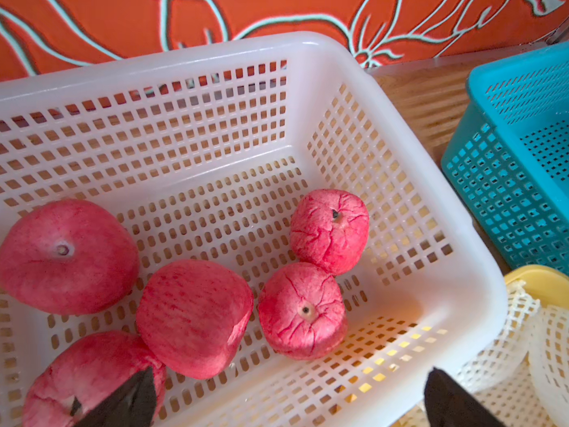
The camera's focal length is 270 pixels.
Query: How far is it from the fingertips to the yellow tray at pixel <551, 288> (m)? Round it. Leave out the unit.
Result: 0.27
Query: Sideways and up-down adjustment to point the claw at the white basket at pixel <197, 138> (m)? Round it. Leave out the unit. Count left and up as positive.
Result: [+0.09, +0.04]
Query: How much further along its pointing direction must the tool tip go to reach the level of the white basket at pixel <197, 138> (m)? Round it. Leave out the unit.
Result: 0.20
